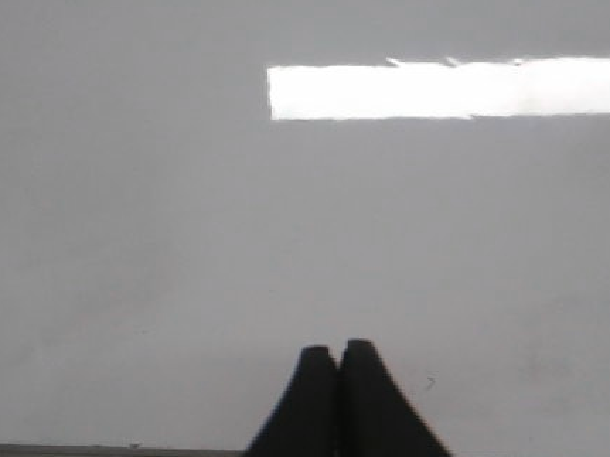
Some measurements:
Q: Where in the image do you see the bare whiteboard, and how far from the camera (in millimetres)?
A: 98,208, 280 mm
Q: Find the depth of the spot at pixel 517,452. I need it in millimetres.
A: 236 mm
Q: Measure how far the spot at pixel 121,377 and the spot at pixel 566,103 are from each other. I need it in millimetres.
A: 199 mm
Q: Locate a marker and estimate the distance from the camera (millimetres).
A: not visible
